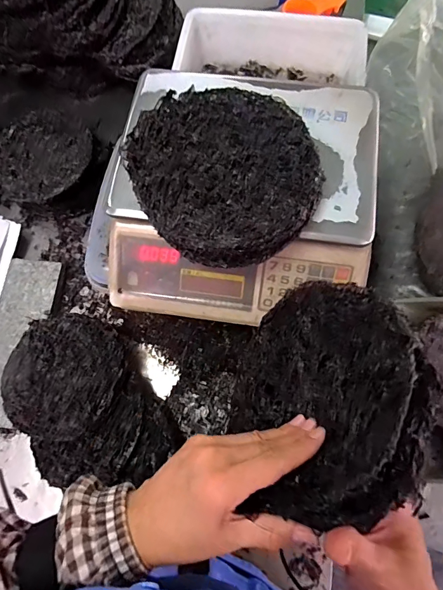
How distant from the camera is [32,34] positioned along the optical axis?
2.367ft

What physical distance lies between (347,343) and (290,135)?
0.252m

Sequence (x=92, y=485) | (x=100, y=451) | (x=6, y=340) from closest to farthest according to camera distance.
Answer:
(x=92, y=485)
(x=100, y=451)
(x=6, y=340)

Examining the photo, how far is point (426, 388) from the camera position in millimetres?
253

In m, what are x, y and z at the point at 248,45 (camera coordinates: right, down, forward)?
(0.058, -0.539, 0.823)

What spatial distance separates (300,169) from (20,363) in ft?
1.792

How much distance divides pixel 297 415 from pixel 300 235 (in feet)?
0.689

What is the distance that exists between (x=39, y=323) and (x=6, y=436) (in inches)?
7.86

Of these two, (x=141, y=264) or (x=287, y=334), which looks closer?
(x=287, y=334)

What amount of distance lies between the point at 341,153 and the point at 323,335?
0.265 metres

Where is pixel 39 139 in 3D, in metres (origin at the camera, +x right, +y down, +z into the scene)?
(-0.350, -0.299, 0.735)

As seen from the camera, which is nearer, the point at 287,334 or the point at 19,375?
the point at 287,334

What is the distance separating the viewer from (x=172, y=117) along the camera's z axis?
44.2 centimetres

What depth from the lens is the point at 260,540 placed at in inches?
9.82

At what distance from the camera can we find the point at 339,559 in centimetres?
21.7

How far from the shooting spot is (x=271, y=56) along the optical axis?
33.03 inches

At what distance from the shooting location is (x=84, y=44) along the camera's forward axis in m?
0.727

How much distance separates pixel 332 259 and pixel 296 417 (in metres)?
0.219

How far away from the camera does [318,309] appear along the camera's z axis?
1.123 ft

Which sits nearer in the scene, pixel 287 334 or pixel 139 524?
pixel 139 524

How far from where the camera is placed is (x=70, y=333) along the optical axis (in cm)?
65.3

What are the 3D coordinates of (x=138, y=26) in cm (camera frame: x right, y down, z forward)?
(-16.1, -52.0, 74.0)

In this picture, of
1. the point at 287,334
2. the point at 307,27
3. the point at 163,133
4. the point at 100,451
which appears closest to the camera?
the point at 287,334
